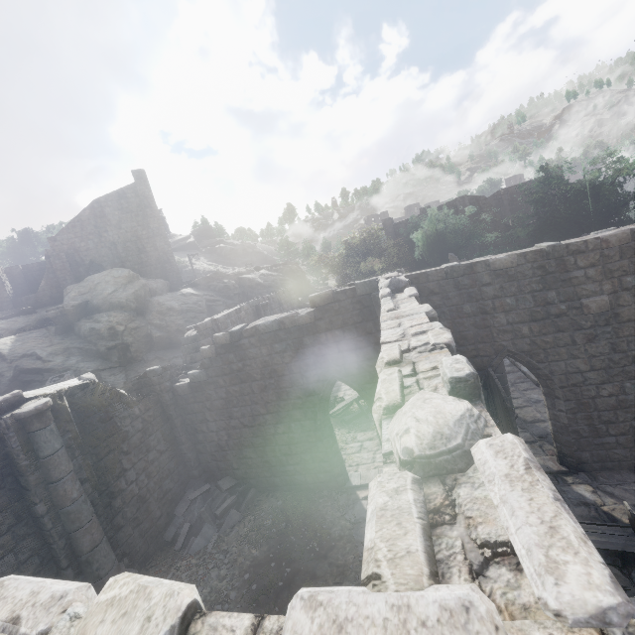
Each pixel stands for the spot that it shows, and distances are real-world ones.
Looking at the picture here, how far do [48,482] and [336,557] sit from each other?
7.61 m

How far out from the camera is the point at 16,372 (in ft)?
74.1

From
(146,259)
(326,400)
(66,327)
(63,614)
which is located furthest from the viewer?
(146,259)

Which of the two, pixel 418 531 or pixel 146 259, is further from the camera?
pixel 146 259

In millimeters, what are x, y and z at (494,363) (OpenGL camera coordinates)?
(5208, -1357, -9336)

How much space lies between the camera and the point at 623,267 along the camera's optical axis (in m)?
8.20

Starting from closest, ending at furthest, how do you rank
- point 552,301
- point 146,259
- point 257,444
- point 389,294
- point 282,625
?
point 282,625
point 389,294
point 552,301
point 257,444
point 146,259

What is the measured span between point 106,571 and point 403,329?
10.0m

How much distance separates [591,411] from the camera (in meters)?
9.12

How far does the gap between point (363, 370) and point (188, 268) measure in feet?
175

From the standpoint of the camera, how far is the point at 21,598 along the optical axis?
137cm

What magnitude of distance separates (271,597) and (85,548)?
4807 mm

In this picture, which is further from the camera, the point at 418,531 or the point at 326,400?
the point at 326,400

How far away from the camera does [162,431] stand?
462 inches

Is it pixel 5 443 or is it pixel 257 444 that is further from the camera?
pixel 257 444

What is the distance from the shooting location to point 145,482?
10.5 m

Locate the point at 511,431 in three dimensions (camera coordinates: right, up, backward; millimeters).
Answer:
(5389, -3156, -8820)

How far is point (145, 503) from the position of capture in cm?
1030

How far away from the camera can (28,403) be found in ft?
25.6

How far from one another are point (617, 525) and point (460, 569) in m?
9.91

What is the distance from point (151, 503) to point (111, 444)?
2.51 metres

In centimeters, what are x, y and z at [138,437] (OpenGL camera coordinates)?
(-605, -404, -1073)

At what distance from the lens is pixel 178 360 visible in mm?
26938
